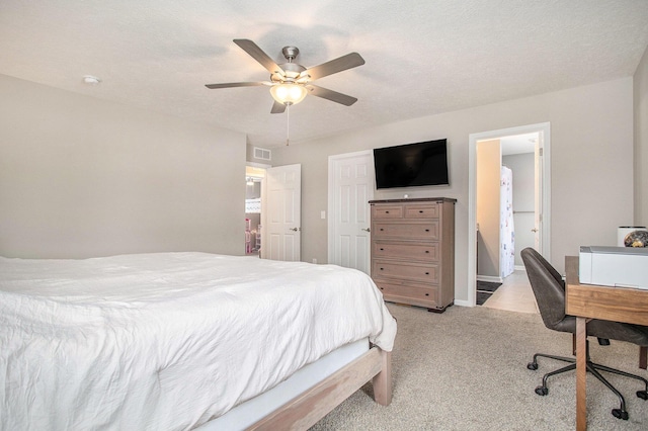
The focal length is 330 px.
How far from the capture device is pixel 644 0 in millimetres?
2004

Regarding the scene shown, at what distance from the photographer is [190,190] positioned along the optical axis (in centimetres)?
440

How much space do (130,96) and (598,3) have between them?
4.11m

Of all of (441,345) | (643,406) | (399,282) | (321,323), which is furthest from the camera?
(399,282)

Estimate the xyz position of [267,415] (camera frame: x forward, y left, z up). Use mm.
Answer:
(1234, 213, -759)

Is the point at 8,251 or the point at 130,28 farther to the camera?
the point at 8,251

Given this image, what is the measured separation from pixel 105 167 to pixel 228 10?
2488mm

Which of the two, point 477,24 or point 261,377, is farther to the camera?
point 477,24

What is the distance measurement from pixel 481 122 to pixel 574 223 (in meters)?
1.49

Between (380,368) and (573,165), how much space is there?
3.08 meters

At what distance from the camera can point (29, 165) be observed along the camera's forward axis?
313cm

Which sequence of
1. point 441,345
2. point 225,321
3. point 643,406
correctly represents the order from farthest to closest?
1. point 441,345
2. point 643,406
3. point 225,321

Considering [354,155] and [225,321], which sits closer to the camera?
[225,321]

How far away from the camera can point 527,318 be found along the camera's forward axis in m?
3.48

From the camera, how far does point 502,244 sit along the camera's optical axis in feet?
18.5

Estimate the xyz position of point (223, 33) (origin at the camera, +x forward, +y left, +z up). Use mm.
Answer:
(2354, 729, 1314)

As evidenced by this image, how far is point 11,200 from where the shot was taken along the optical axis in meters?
3.03

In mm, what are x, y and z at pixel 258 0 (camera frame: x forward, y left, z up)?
(2012, 404, 1330)

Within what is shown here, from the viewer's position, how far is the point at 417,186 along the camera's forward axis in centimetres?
438

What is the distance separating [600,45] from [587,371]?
7.91 feet

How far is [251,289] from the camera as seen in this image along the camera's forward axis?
1.36m

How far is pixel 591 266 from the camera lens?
5.05ft

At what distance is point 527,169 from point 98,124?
7.47 metres
